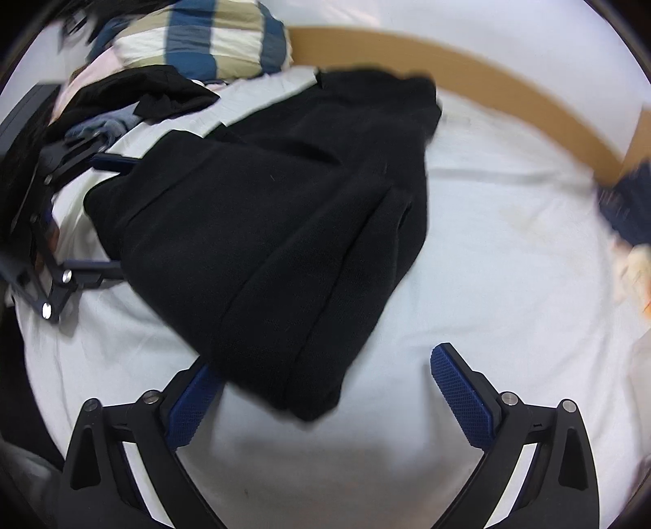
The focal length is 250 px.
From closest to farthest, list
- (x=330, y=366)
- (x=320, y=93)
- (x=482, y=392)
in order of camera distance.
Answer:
(x=482, y=392), (x=330, y=366), (x=320, y=93)

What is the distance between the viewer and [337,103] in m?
0.31

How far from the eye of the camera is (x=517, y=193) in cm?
25.5

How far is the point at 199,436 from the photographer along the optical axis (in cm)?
8.8

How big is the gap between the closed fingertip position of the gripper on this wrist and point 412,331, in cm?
4.5

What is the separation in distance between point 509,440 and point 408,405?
66 mm

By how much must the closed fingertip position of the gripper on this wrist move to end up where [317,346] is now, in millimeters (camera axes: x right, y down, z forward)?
(-5, -10, -38)

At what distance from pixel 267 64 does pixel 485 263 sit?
940 millimetres

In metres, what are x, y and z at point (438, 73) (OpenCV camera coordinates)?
(0.408, -0.756, 0.644)

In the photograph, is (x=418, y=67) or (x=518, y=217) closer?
(x=518, y=217)

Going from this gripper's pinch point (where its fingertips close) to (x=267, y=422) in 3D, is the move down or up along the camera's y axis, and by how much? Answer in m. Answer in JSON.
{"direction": "down", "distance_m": 0.029}

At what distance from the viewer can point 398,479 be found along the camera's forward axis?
0.272 feet

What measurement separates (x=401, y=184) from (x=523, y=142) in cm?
62.7

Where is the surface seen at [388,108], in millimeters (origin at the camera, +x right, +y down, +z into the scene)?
(88, -244, 304)

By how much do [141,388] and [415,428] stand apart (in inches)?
5.51

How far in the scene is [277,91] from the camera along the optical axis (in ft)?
1.48

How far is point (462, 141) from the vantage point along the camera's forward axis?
337 millimetres

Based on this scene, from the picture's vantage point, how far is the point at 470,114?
1.695 feet

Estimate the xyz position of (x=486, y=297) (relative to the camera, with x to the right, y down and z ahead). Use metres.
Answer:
(0.108, 0.015, 0.148)

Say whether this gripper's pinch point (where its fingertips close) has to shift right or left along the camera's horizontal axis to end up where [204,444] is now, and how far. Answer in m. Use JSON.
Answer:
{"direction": "left", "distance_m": 0.058}

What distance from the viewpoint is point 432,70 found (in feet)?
2.12

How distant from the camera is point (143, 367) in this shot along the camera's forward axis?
102 mm

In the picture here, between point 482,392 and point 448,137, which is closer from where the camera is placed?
point 482,392

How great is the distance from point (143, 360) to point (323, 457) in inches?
4.14

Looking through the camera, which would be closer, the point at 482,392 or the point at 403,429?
the point at 482,392

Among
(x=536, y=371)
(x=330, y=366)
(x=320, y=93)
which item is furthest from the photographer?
(x=320, y=93)

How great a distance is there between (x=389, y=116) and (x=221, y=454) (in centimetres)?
35.8
